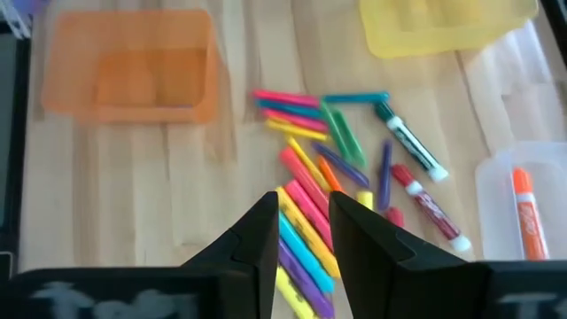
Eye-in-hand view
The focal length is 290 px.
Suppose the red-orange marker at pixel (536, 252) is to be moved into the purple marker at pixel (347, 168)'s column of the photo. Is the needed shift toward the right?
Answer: no
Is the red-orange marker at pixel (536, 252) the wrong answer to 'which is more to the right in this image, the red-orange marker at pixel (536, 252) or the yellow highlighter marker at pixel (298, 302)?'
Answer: no
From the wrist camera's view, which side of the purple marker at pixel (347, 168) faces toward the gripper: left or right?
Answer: left
